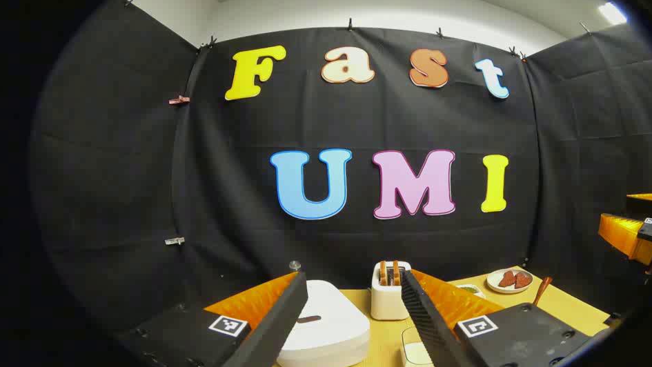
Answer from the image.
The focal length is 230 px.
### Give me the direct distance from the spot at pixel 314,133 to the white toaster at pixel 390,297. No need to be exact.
74 cm.

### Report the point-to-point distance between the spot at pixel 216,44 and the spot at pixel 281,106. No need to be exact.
71 cm.

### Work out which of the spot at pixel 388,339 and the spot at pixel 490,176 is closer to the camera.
The spot at pixel 388,339.

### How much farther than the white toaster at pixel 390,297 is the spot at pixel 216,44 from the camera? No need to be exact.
40 cm.

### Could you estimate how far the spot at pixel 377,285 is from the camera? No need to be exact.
58 cm.

